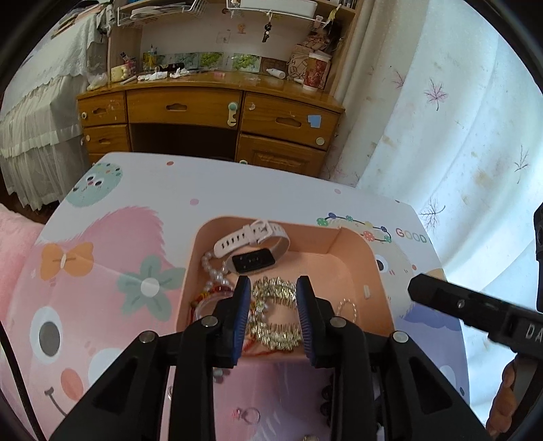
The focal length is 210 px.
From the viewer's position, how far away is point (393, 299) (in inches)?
8.83

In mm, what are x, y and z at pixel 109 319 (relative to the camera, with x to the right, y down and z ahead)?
(-157, 88, 146)

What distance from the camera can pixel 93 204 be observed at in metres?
0.229

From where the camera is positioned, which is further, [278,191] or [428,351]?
[278,191]

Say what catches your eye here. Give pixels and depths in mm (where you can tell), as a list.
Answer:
- white-strap smartwatch (253, 253): 221 mm
- red cord (207, 297)
- ring (249, 416)
- pink open box (353, 244): 223 mm
- wooden desk (204, 112): 643 mm
- curtain (458, 136)

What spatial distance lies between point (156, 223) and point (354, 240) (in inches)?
9.31

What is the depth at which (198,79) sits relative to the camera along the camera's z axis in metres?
0.568

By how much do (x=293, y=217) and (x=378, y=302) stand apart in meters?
0.160

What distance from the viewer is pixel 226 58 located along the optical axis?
0.867 metres

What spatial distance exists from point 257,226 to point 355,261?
4.85 inches

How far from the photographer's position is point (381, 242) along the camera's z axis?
290 mm

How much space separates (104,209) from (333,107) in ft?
2.313

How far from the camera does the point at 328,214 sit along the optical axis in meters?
0.307

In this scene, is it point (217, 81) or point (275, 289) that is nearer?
point (275, 289)

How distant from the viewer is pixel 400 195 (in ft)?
1.359

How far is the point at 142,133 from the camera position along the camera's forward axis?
76.1 cm

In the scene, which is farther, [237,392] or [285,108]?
[285,108]

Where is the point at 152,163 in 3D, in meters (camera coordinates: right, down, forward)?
(-0.207, -0.118, 0.314)
